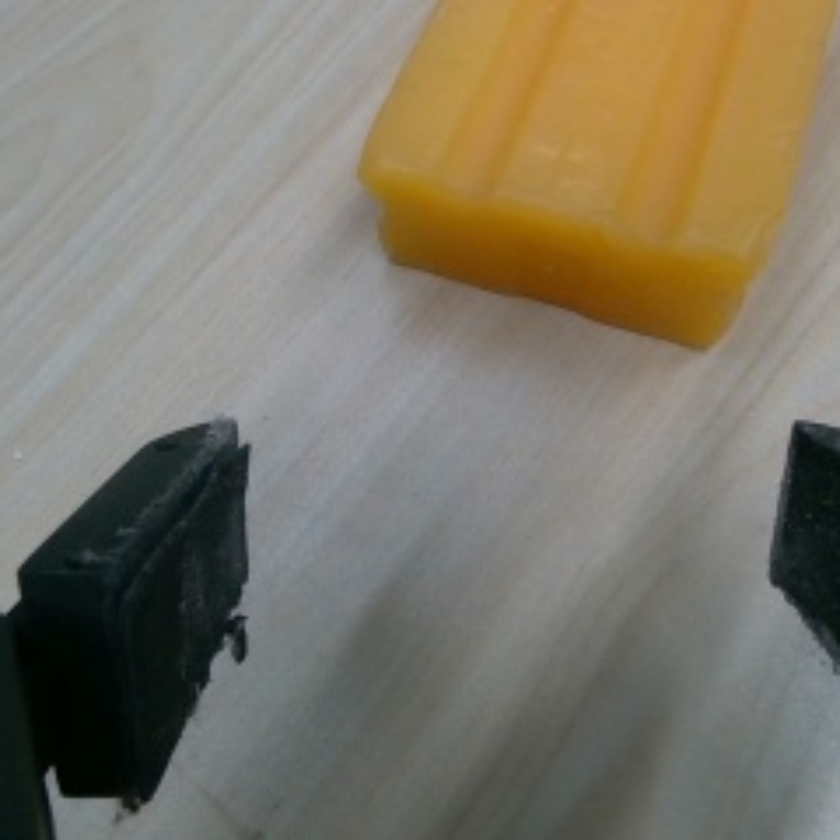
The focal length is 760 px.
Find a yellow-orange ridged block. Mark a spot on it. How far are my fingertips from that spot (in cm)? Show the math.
Where the fingertips would meet: at (509, 470), depth ≈ 11.4 cm
Yellow-orange ridged block: at (582, 155), depth ≈ 12.7 cm
Forward = object depth - fingertip depth = 12.7 - 11.4 = 1.3 cm
Right of the fingertips ≈ 1.3 cm
Down from the fingertips ≈ -5.2 cm
Distance = √(forward² + right² + down²) = √(1.3² + 1.3² + (-5.2)²) = 5.5 cm
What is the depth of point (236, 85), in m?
0.182
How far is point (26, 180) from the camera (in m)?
0.176
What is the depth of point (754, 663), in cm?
12.4
